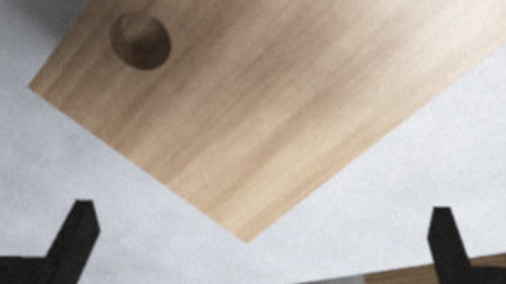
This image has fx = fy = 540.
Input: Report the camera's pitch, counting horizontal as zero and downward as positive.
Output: About 57 deg
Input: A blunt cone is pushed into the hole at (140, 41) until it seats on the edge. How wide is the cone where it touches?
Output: About 0.9 inches
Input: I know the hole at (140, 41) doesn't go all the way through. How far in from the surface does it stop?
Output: About 0.6 inches
